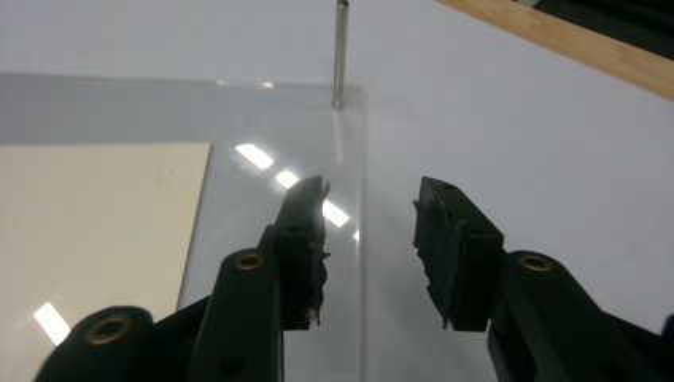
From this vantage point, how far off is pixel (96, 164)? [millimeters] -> 197
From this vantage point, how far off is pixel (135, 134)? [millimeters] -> 210
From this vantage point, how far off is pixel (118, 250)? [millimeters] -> 171
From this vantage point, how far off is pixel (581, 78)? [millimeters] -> 245
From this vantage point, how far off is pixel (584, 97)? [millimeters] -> 235
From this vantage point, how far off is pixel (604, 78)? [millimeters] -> 245
